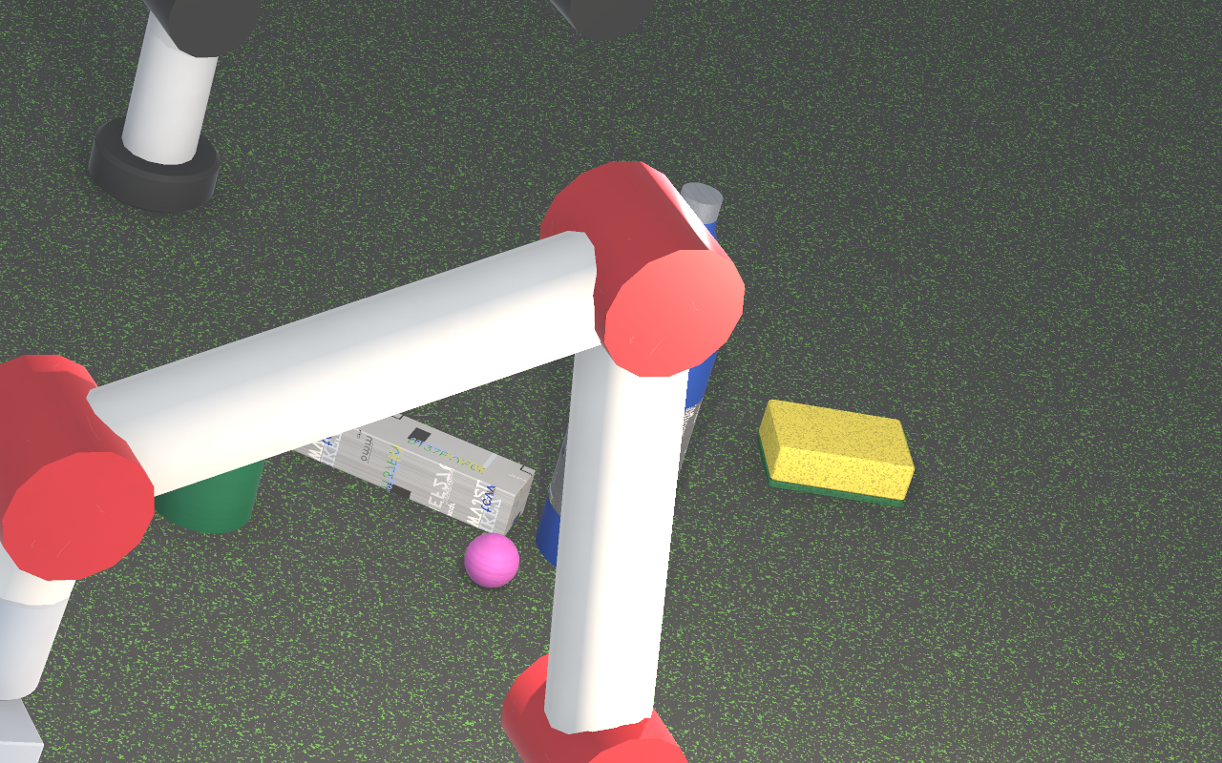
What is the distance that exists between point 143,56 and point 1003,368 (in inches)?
30.00

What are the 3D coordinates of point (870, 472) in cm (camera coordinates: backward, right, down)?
(-328.6, 20.1, 7.1)

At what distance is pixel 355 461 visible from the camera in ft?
10.300

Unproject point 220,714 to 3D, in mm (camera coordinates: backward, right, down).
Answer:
(-2855, -263, 225)

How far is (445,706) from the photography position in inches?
115.34

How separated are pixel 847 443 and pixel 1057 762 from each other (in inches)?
13.86

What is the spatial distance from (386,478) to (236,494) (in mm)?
151

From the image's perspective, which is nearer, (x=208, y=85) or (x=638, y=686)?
(x=638, y=686)

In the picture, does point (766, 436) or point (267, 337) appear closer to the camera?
point (267, 337)

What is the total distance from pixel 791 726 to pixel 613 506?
578 mm

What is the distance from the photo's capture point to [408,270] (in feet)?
11.237

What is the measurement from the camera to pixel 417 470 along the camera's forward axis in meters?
3.125

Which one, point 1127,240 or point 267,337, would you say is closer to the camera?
point 267,337

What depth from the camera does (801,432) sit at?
129.58 inches

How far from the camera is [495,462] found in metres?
3.138

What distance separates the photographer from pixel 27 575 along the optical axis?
2329mm

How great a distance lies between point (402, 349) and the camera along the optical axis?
2352 millimetres
